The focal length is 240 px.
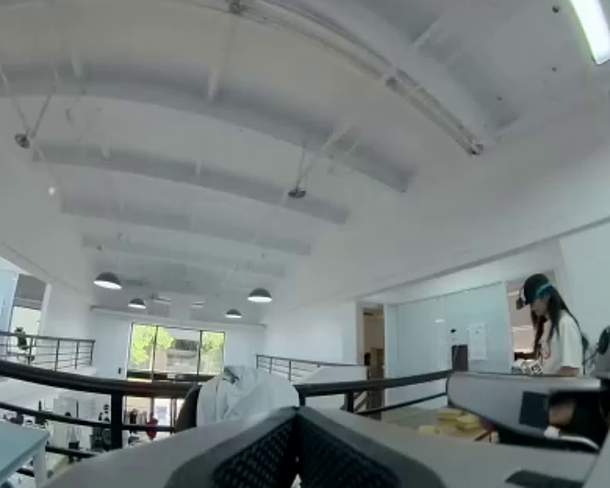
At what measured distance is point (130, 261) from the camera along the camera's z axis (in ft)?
16.934

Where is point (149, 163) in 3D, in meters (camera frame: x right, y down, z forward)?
(-2.214, -1.248, 3.049)

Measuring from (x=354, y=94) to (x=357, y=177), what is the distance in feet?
4.262

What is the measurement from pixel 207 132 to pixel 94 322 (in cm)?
613.2

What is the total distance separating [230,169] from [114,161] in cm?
171.1

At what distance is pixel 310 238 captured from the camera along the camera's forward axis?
16.520 ft

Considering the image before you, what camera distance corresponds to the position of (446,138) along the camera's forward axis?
2.527 meters

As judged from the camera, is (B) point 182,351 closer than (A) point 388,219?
No

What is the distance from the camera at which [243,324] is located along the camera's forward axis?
6.907m

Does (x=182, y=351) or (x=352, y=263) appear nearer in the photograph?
(x=352, y=263)

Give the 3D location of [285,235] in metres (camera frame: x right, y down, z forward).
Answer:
(-0.405, -0.184, 4.916)

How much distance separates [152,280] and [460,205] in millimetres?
7178

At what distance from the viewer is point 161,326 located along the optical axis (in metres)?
5.910

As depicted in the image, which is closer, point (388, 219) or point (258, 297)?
point (388, 219)

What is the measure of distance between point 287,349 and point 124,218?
5064 mm

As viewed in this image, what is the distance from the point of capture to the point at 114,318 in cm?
531.2

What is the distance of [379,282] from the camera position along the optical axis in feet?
11.395

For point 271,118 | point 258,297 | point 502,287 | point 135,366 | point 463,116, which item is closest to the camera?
point 463,116

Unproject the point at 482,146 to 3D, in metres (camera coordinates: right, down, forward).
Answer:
(1.956, -1.172, 2.275)

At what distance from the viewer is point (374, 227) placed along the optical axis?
12.409 feet

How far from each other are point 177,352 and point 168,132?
5967 mm

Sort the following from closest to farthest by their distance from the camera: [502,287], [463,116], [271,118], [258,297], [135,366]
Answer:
1. [463,116]
2. [271,118]
3. [502,287]
4. [258,297]
5. [135,366]

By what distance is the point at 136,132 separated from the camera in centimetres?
256.5
